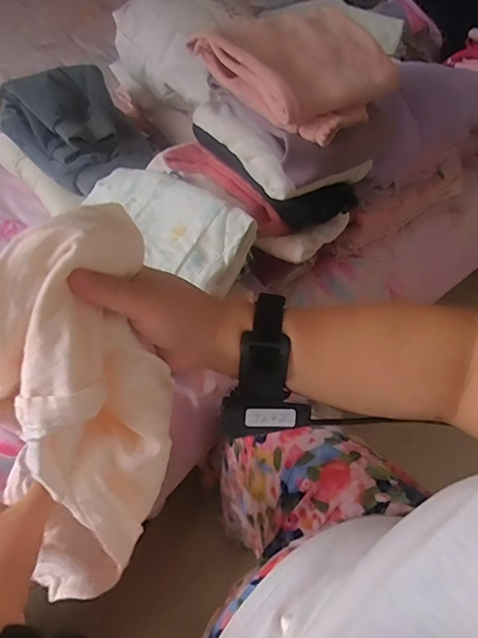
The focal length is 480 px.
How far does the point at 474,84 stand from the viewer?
82.9cm

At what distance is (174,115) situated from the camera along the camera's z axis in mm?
943

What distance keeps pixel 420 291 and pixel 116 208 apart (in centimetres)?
71.8

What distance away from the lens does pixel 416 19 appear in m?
1.095

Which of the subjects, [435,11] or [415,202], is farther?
[435,11]

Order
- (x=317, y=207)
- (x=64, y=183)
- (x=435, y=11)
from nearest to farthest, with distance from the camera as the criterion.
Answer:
(x=317, y=207) → (x=64, y=183) → (x=435, y=11)

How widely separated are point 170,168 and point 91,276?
0.453 meters

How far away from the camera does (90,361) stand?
0.309 m

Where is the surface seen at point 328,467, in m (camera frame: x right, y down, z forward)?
(0.098, 0.161, 0.532)

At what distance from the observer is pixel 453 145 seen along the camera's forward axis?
84.3 cm

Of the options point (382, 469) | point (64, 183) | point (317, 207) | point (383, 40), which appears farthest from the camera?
point (383, 40)

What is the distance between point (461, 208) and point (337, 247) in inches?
12.62

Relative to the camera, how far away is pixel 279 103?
0.524 m

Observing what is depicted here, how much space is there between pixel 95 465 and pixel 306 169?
41.4cm

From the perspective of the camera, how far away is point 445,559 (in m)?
0.228

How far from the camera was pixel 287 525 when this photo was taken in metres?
0.513

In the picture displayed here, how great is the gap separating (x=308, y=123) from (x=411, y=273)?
1.487ft

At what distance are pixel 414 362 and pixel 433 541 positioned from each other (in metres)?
0.134

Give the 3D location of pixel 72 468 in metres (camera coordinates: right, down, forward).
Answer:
(-0.113, 0.101, 0.339)

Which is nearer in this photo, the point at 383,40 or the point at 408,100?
the point at 408,100

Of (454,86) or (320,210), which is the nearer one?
(320,210)

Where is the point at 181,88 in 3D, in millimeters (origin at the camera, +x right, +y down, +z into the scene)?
(-100, -399, 825)

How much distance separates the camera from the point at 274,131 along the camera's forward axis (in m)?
0.591
